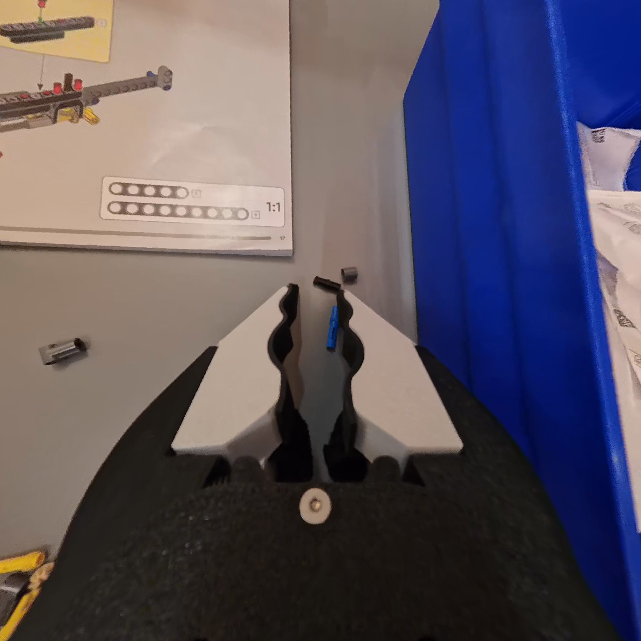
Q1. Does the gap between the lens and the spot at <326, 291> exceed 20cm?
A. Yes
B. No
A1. B

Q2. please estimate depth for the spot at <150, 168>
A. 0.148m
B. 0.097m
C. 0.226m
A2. A

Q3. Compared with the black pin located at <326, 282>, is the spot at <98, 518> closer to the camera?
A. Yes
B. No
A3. A

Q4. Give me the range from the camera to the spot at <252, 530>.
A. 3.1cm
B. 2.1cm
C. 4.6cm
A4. C

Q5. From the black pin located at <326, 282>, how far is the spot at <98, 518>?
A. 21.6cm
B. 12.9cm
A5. B

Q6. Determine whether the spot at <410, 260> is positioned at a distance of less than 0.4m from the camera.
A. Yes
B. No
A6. A

